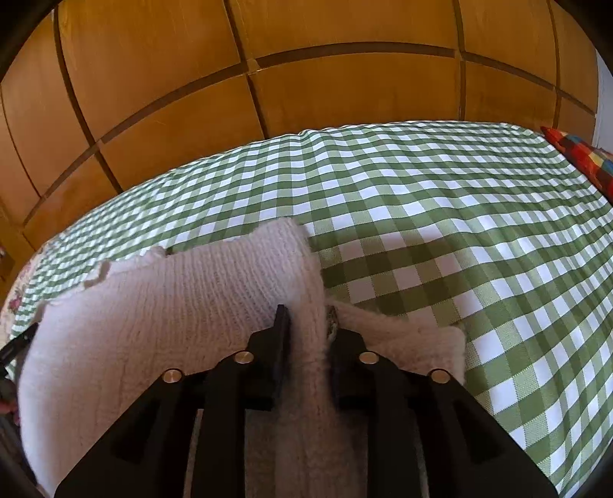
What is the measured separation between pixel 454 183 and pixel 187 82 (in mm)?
434

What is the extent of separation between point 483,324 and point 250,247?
15.1 cm

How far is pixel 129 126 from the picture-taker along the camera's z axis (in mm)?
327

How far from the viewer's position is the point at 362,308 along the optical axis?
129mm

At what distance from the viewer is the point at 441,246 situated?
14.1 cm

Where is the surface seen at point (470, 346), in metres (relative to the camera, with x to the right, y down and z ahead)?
(0.085, 0.047, 0.095)

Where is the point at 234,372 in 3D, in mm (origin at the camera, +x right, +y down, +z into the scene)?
(-24, 39, 69)

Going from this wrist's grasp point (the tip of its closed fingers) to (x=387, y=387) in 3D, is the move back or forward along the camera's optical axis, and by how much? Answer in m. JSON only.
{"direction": "back", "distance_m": 0.066}

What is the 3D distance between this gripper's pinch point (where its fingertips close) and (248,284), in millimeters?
41

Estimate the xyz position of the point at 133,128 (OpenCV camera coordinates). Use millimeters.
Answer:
(-352, -259, 332)

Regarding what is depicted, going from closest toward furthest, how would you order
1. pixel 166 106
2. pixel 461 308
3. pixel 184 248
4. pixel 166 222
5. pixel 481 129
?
1. pixel 461 308
2. pixel 184 248
3. pixel 166 222
4. pixel 481 129
5. pixel 166 106

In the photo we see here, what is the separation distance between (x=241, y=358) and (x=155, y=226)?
0.239 m

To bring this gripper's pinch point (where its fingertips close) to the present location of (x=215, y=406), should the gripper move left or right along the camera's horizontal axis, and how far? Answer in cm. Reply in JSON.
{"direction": "left", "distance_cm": 2.7}

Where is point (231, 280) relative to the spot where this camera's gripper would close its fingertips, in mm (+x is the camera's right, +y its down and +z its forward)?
(-47, -21, 9)

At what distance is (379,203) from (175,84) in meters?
0.407

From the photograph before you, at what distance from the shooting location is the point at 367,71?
303 millimetres

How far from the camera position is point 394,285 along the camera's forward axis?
134 mm

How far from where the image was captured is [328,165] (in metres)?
0.239

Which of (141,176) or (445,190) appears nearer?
(445,190)

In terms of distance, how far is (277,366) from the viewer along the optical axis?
2.99 inches

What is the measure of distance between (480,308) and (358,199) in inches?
5.00

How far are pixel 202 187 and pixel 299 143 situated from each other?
0.141m

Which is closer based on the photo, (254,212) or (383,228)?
(383,228)

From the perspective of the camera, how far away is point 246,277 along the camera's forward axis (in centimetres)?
13.8

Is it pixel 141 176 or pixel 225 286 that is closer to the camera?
pixel 225 286

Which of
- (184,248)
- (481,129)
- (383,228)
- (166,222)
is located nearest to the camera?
(383,228)

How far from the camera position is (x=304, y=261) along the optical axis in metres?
0.133
